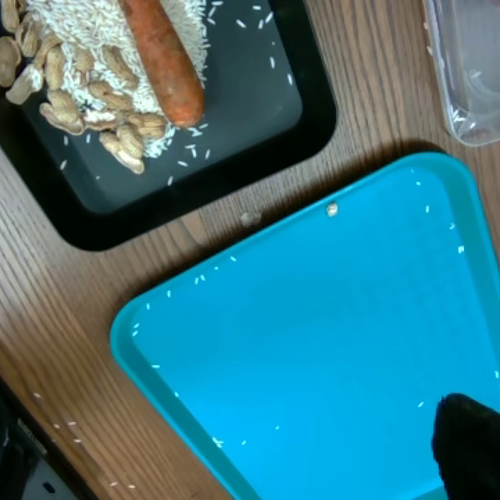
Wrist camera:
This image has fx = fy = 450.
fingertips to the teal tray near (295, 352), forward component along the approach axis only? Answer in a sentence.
The teal tray near (295, 352) lies ahead of the gripper tips, along the gripper axis, by 24.2 cm.
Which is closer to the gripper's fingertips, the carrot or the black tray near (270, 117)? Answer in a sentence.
Between the carrot and the black tray near (270, 117), the end effector is closest to the carrot.
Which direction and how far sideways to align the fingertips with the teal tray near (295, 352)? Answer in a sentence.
For the fingers to line up with the teal tray near (295, 352), the hand should shift 6.5 cm right.
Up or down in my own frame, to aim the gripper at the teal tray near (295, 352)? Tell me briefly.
It's down.
